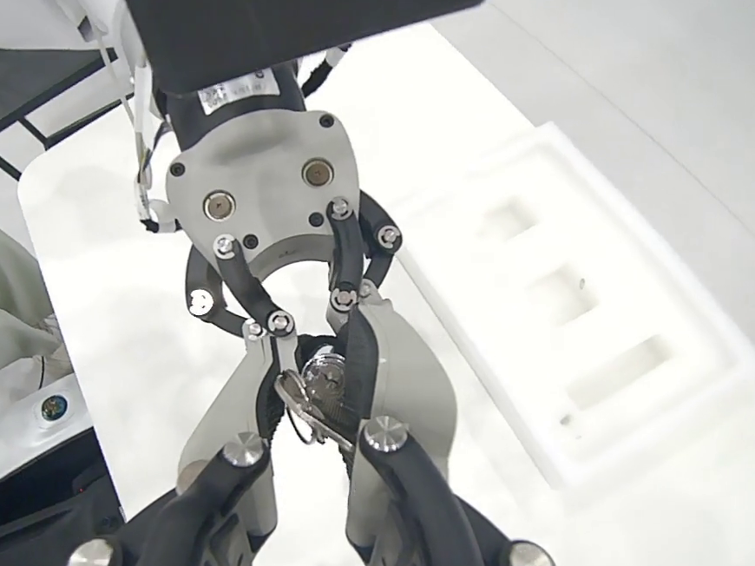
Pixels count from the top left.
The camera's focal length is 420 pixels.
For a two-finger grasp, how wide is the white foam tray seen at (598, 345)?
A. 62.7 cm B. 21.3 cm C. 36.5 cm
B. 21.3 cm
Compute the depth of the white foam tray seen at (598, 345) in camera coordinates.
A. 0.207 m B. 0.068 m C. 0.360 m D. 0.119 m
C. 0.360 m
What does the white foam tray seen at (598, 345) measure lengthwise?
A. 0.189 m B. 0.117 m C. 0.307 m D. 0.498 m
C. 0.307 m
